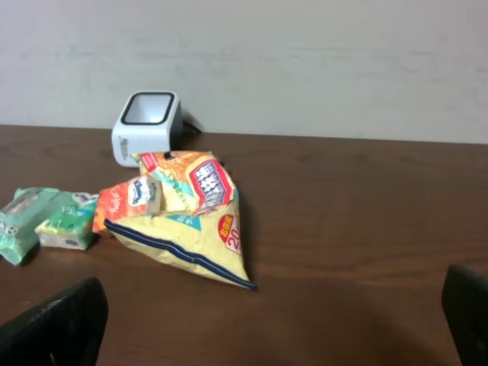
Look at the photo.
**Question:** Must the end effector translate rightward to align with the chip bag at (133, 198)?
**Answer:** No.

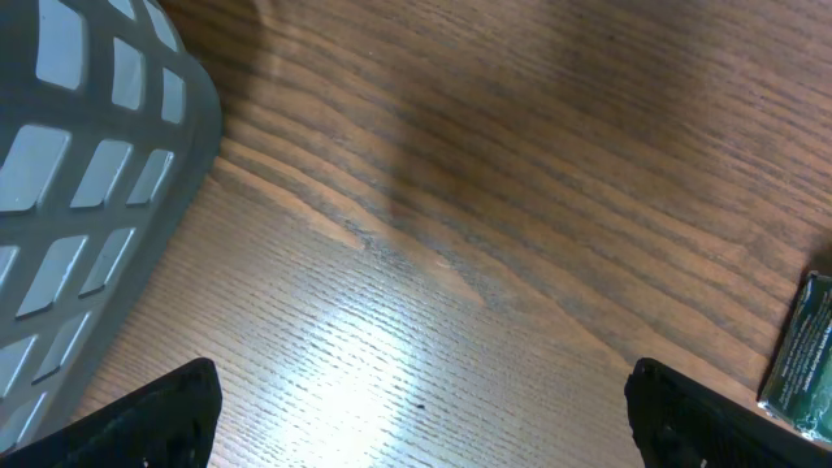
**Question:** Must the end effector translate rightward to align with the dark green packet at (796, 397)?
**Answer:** Yes.

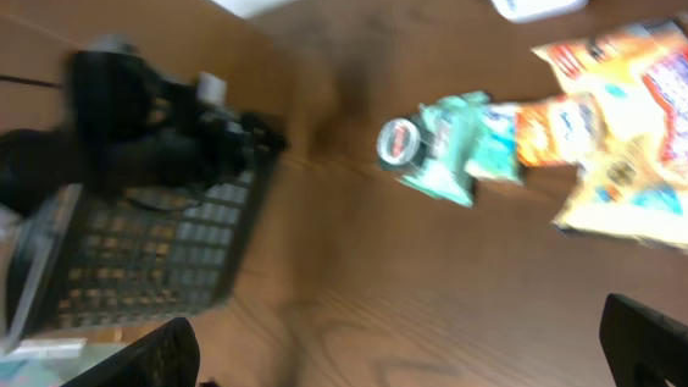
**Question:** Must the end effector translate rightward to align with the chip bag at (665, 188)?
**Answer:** Yes.

